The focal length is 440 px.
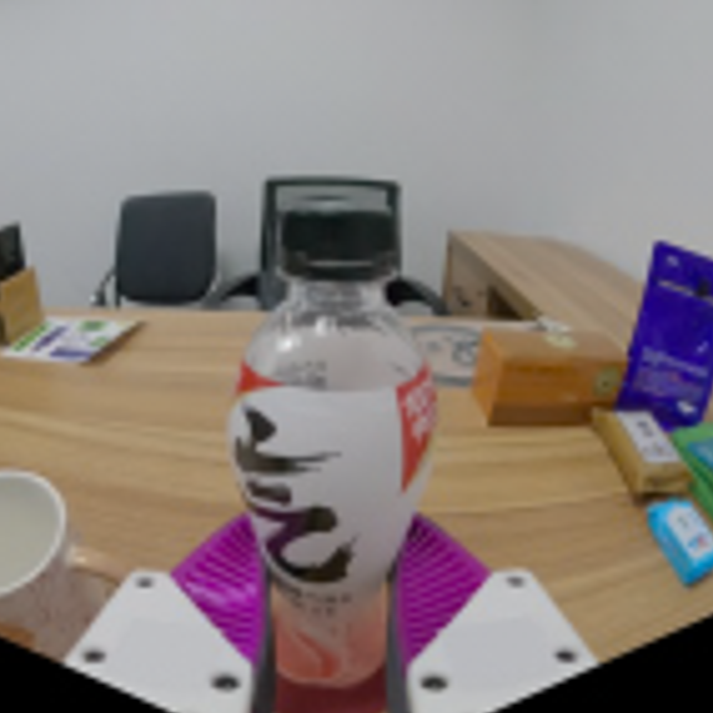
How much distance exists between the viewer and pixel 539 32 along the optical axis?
129.7 cm

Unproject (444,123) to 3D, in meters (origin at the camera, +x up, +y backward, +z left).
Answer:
(0.892, -1.499, -0.350)

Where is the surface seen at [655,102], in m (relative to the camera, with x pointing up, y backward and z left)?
(0.659, -0.803, -0.815)

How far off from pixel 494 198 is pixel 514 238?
0.408m

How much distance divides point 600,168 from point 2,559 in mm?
1554

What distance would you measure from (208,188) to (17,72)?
1.188 meters

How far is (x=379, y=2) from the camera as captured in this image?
127.0 centimetres

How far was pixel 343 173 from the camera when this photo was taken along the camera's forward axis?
1.561 m

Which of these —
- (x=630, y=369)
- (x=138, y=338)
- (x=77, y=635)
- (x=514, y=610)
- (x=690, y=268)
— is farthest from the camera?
(x=138, y=338)

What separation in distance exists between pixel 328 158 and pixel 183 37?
2.584ft

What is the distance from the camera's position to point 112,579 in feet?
0.524

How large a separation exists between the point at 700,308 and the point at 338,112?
1460 mm

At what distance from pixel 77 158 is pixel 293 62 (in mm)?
967

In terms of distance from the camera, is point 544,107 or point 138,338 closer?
point 138,338

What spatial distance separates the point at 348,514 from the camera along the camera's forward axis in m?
0.096

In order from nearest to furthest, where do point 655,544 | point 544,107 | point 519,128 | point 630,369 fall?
point 655,544, point 630,369, point 544,107, point 519,128

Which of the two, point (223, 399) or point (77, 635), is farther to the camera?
point (223, 399)

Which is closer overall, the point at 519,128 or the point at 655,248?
the point at 655,248

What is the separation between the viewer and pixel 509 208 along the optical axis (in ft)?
5.435

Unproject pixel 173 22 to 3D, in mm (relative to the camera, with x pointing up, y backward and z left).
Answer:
(1304, -1223, 698)

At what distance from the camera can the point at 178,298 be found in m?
1.410

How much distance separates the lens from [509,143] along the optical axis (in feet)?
5.065

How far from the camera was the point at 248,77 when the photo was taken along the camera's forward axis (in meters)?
1.368
